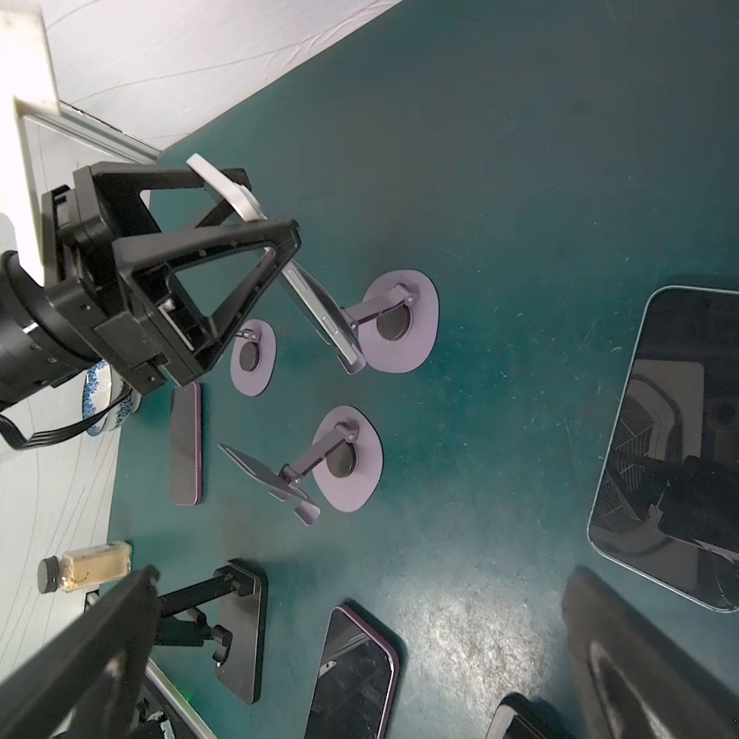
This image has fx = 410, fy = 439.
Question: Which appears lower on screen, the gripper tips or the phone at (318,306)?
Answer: the gripper tips

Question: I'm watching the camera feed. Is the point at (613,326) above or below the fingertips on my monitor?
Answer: above

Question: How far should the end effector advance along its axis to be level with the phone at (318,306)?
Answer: 0.177 meters

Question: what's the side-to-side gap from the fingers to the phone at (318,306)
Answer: 0.023 meters left

